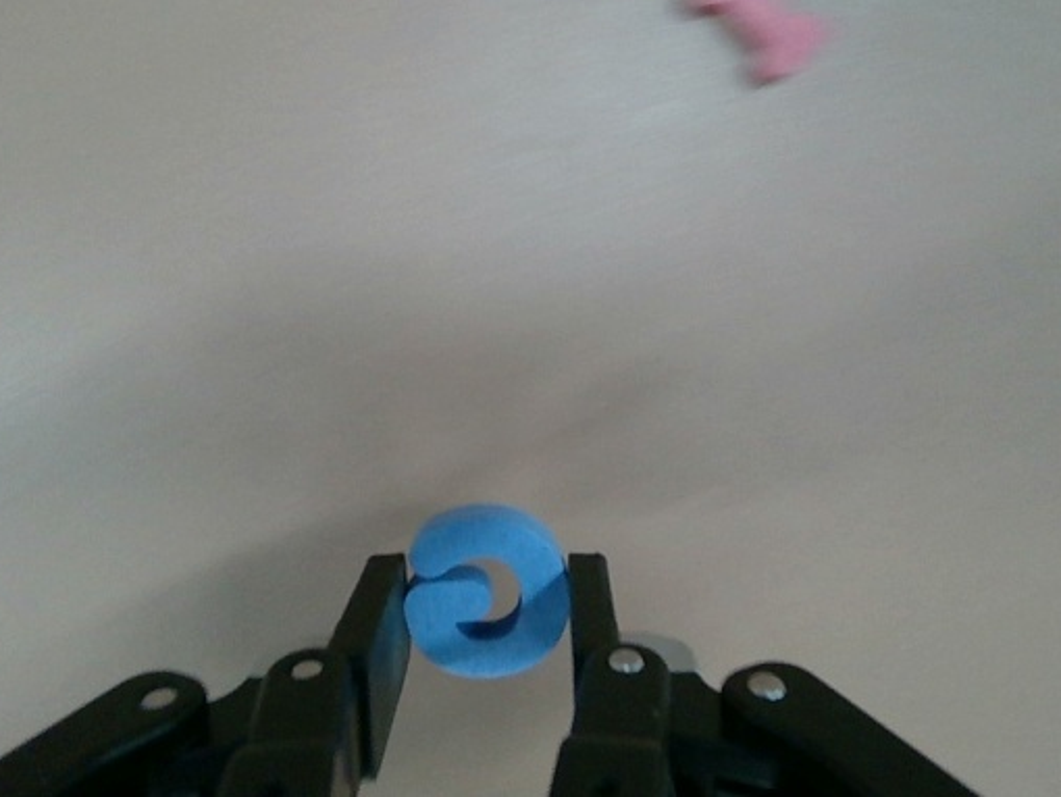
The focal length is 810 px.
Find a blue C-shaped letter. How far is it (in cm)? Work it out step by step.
Pixel: (485, 587)
Edge pixels: (487, 506), (487, 677)
Apparent span = 677 - 506 = 171 px
Actual span ≈ 3.2 cm
Depth = focal length · actual span / apparent span = 810 · 3.2 / 171 = 15.2 cm
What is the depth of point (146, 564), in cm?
19.5
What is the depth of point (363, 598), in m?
0.139
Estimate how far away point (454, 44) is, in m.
0.186
